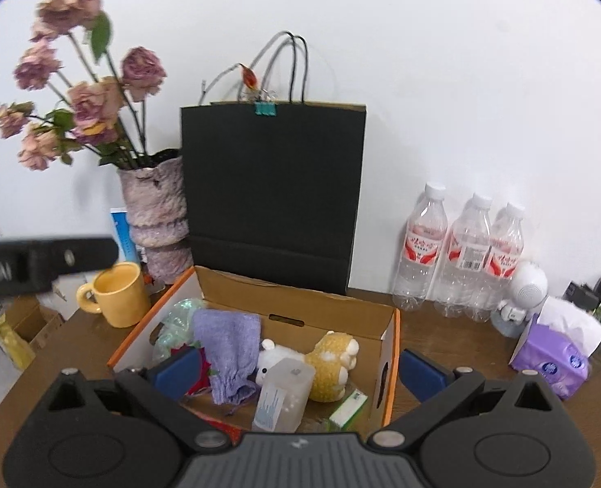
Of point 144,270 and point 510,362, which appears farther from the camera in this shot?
point 144,270

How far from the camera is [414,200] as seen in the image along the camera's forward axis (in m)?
0.475

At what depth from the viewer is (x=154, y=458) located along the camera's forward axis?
4.2cm

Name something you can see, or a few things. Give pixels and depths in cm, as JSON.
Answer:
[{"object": "black paper bag", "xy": [272, 188], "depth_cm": 39.6}, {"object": "yellow mug", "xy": [120, 296], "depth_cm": 42.4}, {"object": "yellow plush", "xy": [334, 361], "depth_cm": 34.4}, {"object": "open cardboard box", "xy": [301, 300], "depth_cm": 45.3}, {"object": "purple pouch", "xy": [230, 351], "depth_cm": 36.3}, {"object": "translucent container", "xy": [283, 396], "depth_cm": 26.4}]

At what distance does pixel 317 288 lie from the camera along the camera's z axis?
0.450 m

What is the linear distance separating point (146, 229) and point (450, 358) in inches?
21.82

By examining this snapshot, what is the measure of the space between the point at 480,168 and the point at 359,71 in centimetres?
24.0

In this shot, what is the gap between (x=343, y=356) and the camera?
0.356m

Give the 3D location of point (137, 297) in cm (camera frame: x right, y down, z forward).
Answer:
(-27.6, 8.4, 45.4)

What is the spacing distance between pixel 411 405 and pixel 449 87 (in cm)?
46.0

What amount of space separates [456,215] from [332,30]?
0.359 m

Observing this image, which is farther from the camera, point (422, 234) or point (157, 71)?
point (422, 234)

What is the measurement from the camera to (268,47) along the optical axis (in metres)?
0.409

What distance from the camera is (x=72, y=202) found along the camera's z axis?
686 mm

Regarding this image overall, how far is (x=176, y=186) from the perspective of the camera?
0.480 metres

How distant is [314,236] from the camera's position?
41.2 centimetres

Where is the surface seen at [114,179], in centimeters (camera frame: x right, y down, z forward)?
(-43.8, -16.3, 61.2)

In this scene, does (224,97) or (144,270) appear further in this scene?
(144,270)
